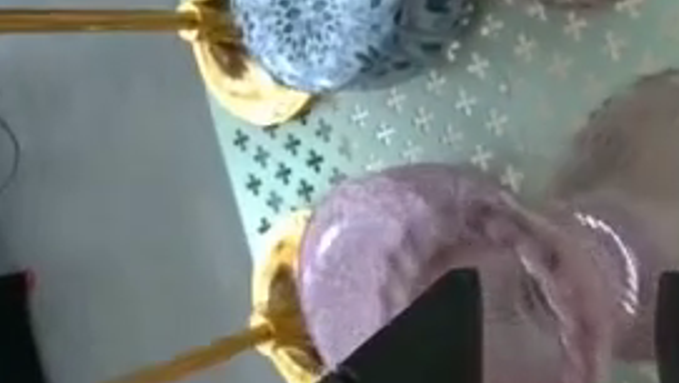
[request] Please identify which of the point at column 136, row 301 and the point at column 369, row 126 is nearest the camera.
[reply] The point at column 369, row 126
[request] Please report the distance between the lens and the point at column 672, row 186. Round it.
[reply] Around 0.17 m
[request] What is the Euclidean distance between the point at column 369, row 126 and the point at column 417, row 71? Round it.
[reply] Around 0.05 m
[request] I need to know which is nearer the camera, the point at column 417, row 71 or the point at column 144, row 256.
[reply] The point at column 417, row 71
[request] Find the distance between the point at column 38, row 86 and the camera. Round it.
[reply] Around 2.43 m
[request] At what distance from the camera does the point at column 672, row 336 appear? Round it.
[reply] Around 0.09 m
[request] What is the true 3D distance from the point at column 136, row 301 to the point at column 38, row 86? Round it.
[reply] Around 0.67 m
